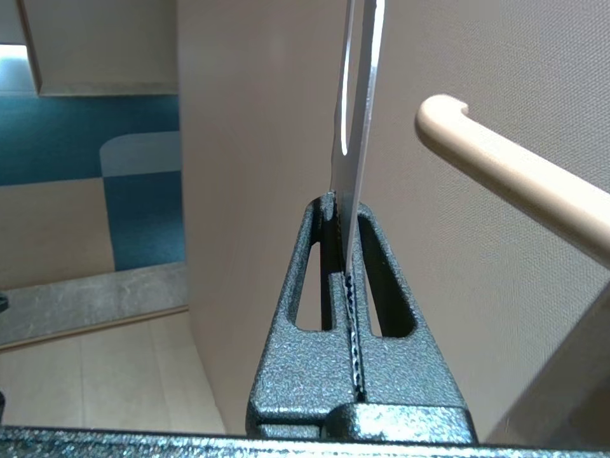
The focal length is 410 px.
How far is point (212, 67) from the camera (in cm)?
66.7
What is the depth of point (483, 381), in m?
0.26
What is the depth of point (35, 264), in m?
1.42
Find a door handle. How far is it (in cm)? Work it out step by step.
Position in the image: (556, 203)
Edge pixels: (550, 230), (580, 178)
Apparent span = sqrt((580 - 550)^2 + (230 - 178)^2) = 60 px
True span ≈ 1.8 cm
Distance from the camera = focal length * true span / apparent span = 410 * 1.8 / 60 = 12.3 cm
